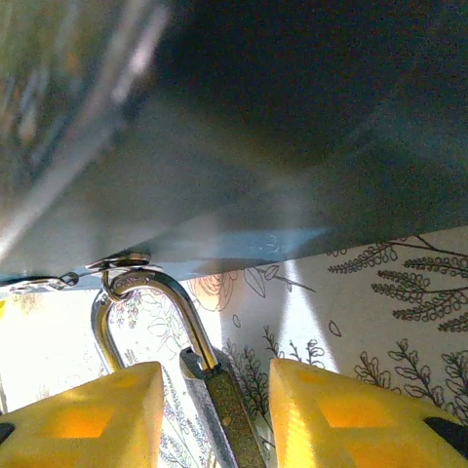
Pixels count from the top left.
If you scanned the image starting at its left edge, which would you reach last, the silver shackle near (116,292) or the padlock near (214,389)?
the padlock
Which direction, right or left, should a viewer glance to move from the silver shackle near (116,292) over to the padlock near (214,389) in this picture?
right
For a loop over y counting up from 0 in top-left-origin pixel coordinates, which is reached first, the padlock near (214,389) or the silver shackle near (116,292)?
the silver shackle
